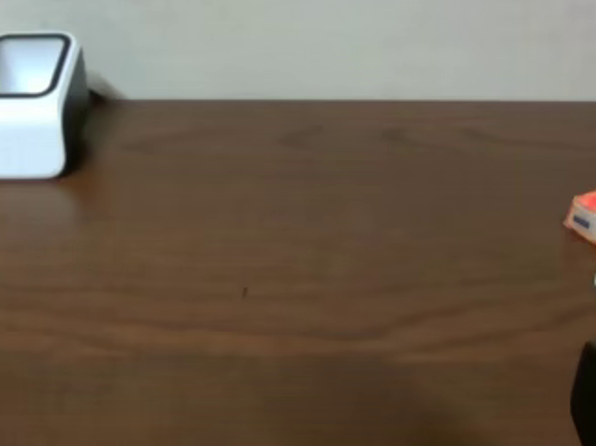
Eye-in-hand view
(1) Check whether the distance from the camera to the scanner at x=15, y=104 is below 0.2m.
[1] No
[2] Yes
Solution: 1
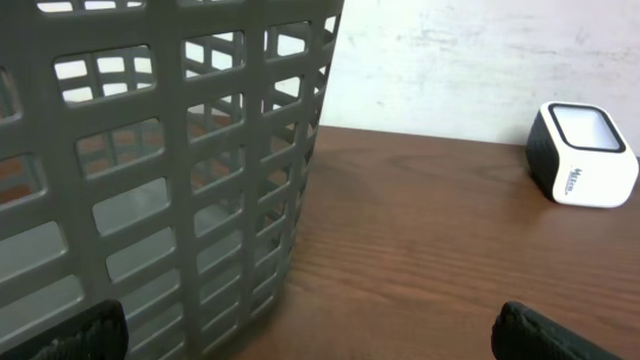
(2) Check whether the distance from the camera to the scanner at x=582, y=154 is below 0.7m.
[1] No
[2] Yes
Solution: 2
